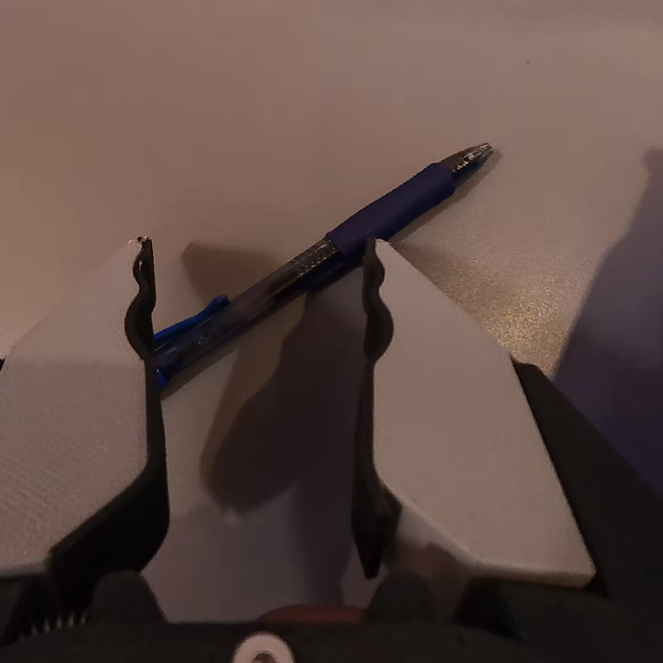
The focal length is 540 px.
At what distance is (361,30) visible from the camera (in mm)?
172

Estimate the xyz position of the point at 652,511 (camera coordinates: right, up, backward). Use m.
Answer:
(0.039, -0.022, -0.076)

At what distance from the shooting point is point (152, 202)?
16.0 centimetres

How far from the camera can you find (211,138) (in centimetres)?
16.4

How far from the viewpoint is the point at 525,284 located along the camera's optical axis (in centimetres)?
16.6

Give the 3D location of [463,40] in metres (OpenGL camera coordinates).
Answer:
(0.039, 0.094, -0.173)

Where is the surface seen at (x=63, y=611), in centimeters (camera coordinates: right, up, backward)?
(-3.3, -3.3, -6.4)

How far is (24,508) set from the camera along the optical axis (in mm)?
65

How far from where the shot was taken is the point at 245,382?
15.7cm

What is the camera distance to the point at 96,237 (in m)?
0.16

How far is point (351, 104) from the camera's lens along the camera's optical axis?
0.17m

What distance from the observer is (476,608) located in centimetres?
6.9
